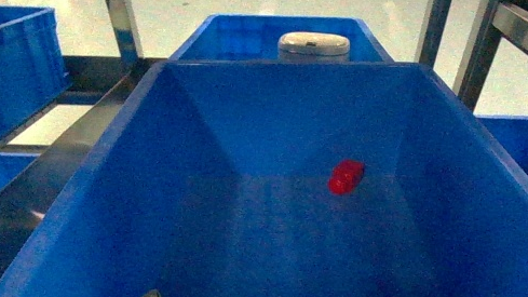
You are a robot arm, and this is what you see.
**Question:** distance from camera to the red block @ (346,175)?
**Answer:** 61.7 cm

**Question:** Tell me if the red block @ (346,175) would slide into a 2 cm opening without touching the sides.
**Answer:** No

